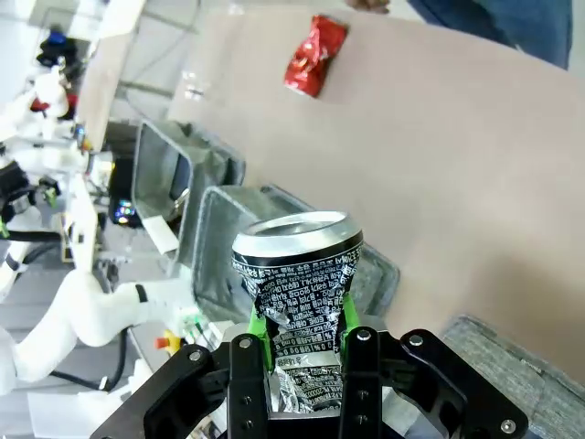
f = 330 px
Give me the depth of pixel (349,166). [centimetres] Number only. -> 37.0
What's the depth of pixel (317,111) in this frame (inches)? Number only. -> 15.7
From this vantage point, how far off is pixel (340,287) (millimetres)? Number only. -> 123
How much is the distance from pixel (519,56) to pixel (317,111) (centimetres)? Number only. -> 25.0
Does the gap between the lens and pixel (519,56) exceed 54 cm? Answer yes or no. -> No.
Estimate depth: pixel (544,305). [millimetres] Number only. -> 237
